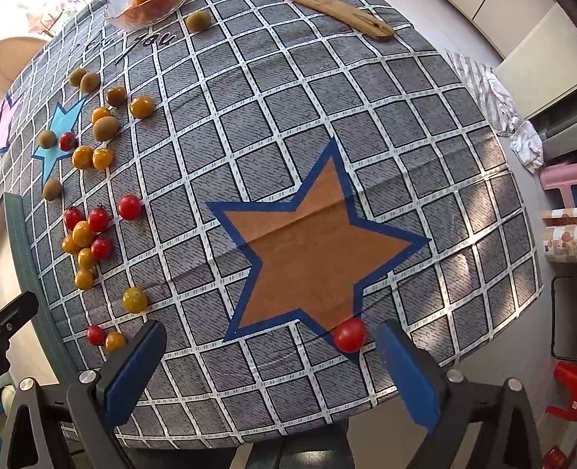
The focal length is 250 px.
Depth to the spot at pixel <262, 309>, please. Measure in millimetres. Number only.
177
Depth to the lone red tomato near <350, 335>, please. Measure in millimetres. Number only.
157
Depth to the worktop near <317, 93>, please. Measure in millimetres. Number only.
185
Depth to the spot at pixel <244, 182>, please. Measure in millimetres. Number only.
184
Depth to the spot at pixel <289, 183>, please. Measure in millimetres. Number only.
182
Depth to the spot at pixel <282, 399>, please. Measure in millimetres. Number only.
167
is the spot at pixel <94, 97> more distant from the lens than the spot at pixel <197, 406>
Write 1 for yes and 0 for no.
1
